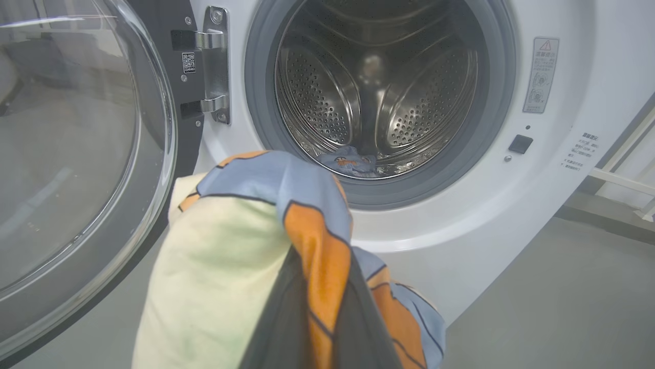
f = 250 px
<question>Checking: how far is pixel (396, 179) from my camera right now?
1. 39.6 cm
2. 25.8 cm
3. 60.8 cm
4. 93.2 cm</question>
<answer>1. 39.6 cm</answer>
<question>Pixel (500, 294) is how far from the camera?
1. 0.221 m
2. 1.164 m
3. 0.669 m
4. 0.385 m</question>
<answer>3. 0.669 m</answer>
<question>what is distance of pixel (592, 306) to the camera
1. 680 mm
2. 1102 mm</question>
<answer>1. 680 mm</answer>
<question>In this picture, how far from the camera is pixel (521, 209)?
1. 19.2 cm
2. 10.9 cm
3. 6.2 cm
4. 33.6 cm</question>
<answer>4. 33.6 cm</answer>
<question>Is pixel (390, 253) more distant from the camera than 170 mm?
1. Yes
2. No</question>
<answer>1. Yes</answer>
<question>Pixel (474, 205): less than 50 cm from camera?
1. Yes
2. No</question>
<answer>1. Yes</answer>
